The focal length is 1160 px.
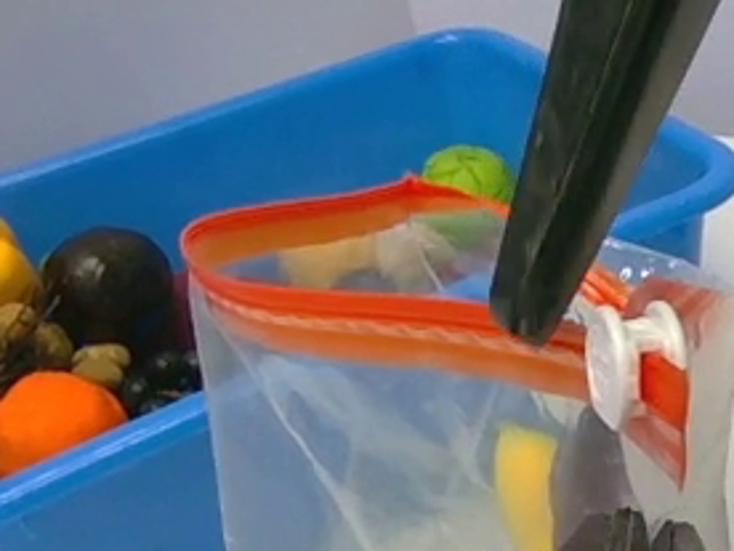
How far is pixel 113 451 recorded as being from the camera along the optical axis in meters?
0.45

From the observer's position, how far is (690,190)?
0.51 metres

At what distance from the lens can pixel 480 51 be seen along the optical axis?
0.73 meters

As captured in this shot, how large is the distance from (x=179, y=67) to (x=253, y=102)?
14.6cm

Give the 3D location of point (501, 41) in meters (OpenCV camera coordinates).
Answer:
(0.083, -0.141, 0.724)

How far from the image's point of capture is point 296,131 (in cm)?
74.1

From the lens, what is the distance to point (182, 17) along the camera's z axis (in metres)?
0.85

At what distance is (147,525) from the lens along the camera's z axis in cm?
48.2

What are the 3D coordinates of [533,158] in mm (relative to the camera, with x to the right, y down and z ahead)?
(20, -14, 138)

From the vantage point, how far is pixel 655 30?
5.08 inches

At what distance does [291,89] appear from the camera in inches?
28.91

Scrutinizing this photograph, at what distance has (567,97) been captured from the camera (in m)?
0.13

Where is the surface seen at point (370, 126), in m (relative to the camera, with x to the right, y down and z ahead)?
(0.006, -0.091, 0.755)
